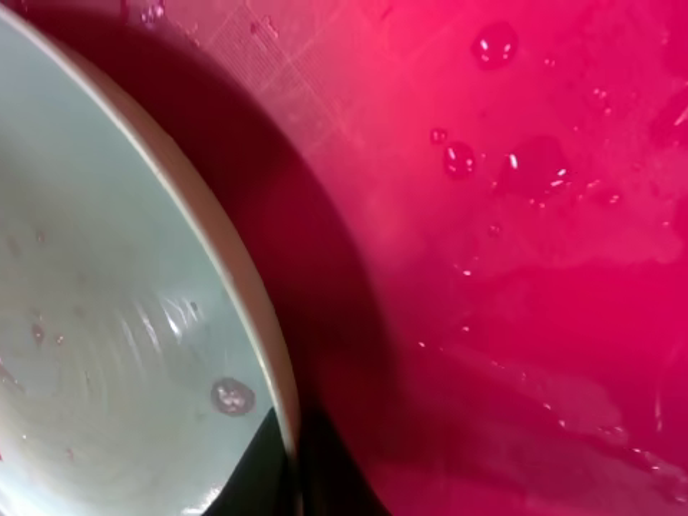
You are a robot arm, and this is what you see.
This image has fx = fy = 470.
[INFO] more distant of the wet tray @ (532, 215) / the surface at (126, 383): surface at (126, 383)
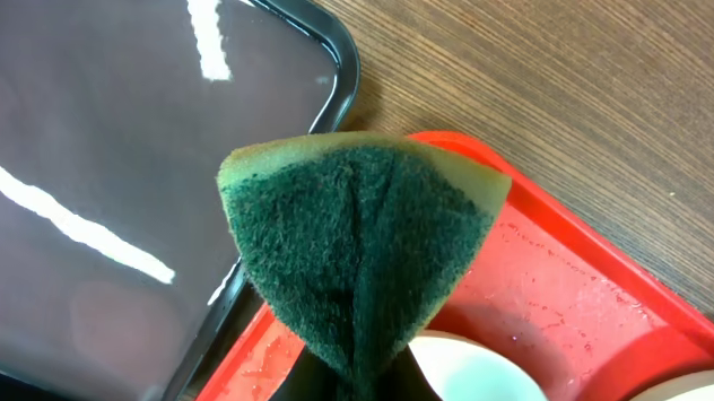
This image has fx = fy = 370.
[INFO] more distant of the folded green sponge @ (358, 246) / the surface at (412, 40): surface at (412, 40)
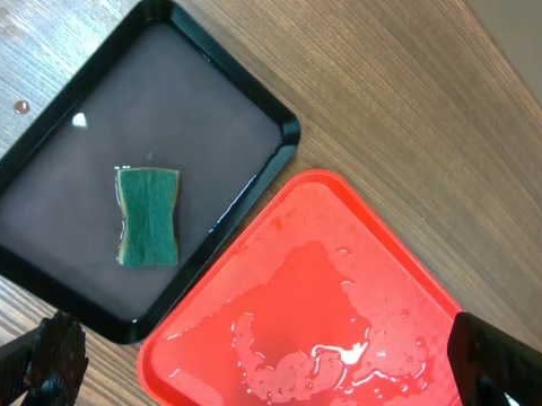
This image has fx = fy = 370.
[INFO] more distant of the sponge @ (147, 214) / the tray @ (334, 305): tray
